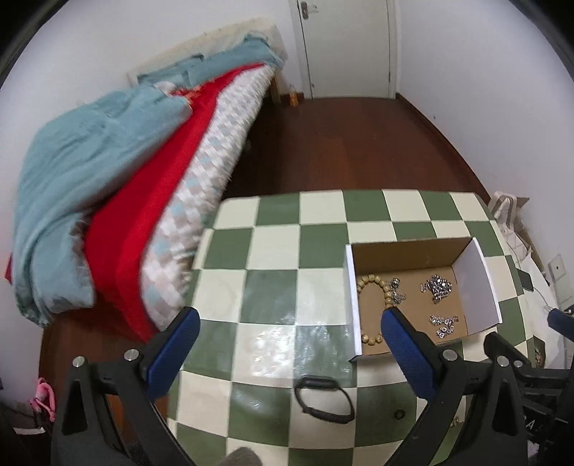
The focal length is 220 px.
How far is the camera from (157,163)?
0.470m

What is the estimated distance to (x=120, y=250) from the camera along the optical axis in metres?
0.310

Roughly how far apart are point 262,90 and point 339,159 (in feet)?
1.926

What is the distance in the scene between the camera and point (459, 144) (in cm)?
95.4

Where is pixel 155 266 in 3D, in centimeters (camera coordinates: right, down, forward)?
(-22.6, 3.8, 32.2)

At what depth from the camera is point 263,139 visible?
1389 millimetres

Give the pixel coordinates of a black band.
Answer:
(323, 398)

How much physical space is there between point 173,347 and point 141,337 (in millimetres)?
442

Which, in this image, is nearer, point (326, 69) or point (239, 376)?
point (239, 376)

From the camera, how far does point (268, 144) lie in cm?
134.4

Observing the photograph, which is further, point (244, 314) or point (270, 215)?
point (270, 215)

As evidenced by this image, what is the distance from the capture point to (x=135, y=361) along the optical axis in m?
0.058

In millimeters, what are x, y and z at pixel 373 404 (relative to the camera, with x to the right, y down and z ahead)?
(96, 183, 189)

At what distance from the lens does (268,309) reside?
27.8cm

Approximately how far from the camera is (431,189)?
3.105 ft

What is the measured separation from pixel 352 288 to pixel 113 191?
58.3cm

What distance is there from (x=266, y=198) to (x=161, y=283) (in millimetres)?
238
